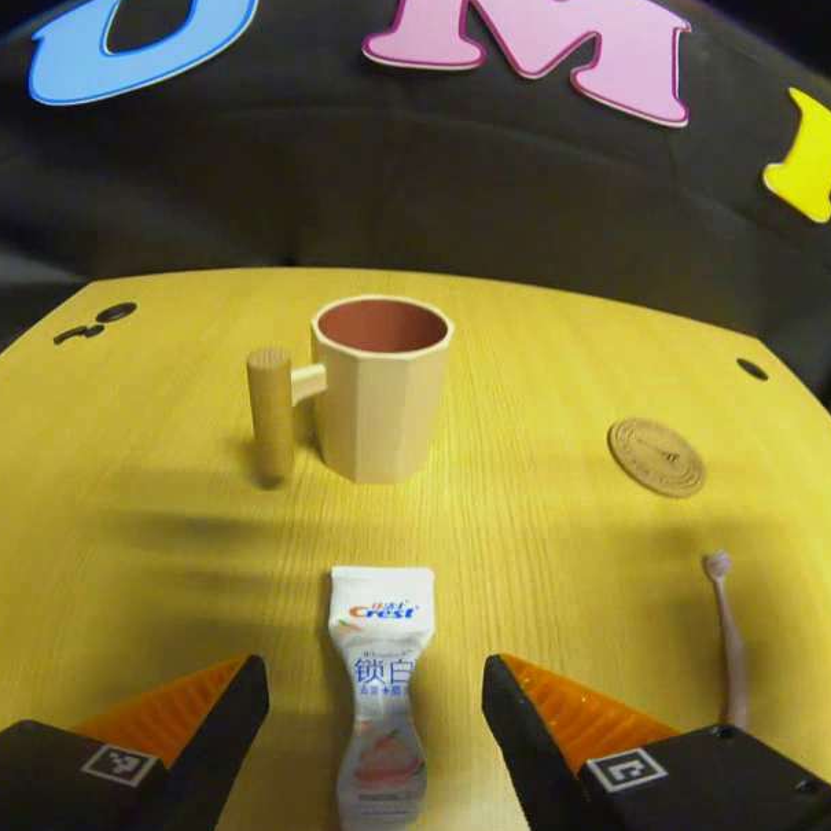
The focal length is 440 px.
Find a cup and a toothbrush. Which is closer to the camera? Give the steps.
Cup: at (379, 335), depth ≈ 25.6 cm
Toothbrush: at (716, 562), depth ≈ 22.4 cm
Comparison: 22.4 < 25.6
Closer: toothbrush
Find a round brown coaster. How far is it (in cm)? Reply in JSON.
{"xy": [661, 459], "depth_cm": 29.2}
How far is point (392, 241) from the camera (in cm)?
46.3
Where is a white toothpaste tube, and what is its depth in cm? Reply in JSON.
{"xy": [379, 600], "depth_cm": 18.9}
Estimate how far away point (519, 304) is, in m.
0.46
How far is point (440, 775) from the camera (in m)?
0.15
